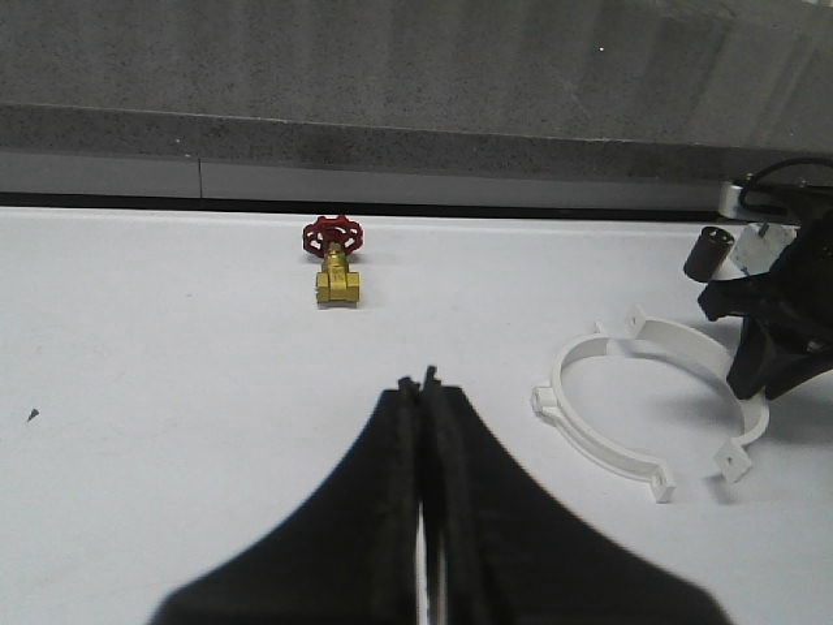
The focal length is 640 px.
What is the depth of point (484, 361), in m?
0.49
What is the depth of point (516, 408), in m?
0.46
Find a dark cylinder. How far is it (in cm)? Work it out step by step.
Position in the image: (716, 241)
Opposite edges: (695, 279), (722, 229)
Size in pixels = √((722 − 695)² + (279 − 229)²) = 57 px
Actual size ≈ 5.1 cm
Depth = focal length × actual size / size in pixels = 640 × 5.1 / 57 = 57.3 cm
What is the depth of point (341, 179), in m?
0.60
